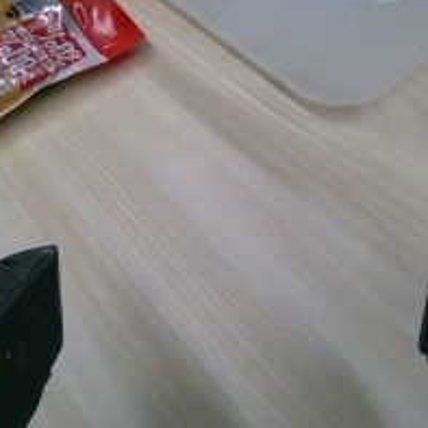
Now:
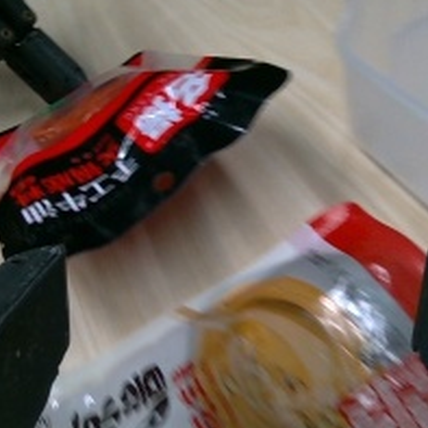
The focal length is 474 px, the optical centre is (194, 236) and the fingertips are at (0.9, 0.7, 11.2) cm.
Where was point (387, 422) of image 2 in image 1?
[23, 51]
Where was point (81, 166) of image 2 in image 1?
out of view
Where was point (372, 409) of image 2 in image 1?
[12, 43]
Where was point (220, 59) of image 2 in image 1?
out of view
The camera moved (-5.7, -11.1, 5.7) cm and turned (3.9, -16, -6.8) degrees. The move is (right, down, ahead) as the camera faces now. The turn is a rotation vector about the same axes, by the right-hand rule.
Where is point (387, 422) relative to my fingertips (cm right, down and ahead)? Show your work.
Match in image 1: (23, 51)
Lens distortion: small
With the camera's turn undone = (23, 51) rotated by (-3.9, 16, 6.8) degrees = (183, 86)
Shift in y = 86 - 422 = -336 px
Pixels from centre = 86 - 236 = -150 px
Depth = (focal length * move down - pixels from centre * move ahead) / shift = (474 * (-11.1) - (-150) * 5.7) / (-336) = (-5261.4 - (-855)) / (-336) = -4406.4 / (-336) = 13.1 cm
Right of the camera = (x - centre x) * depth / focal length = (387 - 194) * 13.1 / 474 = 5.3 cm
Down from the camera = (y - centre y) * depth / focal length = (422 - 236) * 13.1 / 474 = 5.1 cm
Offset = (right, down, depth) - fingertips = (5.3, 5.1, 13.1) - (0.9, 0.7, 11.2) = (4.4, 4.4, 1.9) cm
Between the fingers? no
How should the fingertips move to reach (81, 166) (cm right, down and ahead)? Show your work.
Match in image 1: out of view, so can't triangulate
Estimated depth ≈ 17.8 cm
Right of the camera = (x - centre x) * depth / focal length = (81 - 194) * 17.8 / 474 = -4.2 cm
Down from the camera = (y - centre y) * depth / focal length = (166 - 236) * 17.8 / 474 = -2.6 cm
Offset = (right, down, depth) - fingertips = (-4.2, -2.6, 17.8) - (0.9, 0.7, 11.2) = (-5.1, -3.3, 6.6) cm
Between the fingers? no
